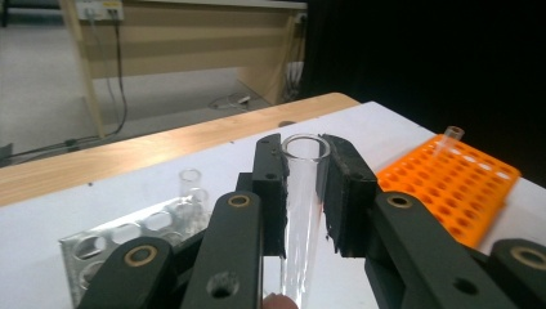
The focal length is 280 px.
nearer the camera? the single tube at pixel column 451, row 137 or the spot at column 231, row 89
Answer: the single tube at pixel column 451, row 137
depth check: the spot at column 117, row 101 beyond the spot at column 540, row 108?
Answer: yes
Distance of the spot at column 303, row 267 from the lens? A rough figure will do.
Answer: 4 in
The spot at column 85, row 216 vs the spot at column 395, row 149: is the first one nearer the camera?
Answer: yes
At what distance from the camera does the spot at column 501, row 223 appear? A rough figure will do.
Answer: 15 in
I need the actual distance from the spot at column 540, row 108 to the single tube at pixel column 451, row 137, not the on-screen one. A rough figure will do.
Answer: 31 in
